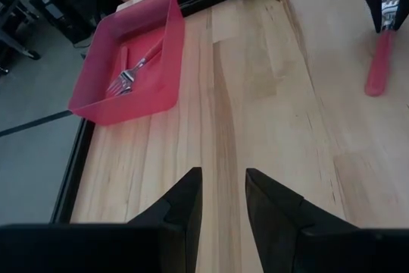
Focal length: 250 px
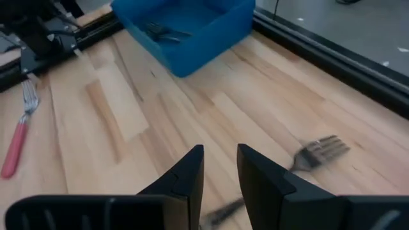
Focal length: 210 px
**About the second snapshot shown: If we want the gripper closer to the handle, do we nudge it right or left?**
Left

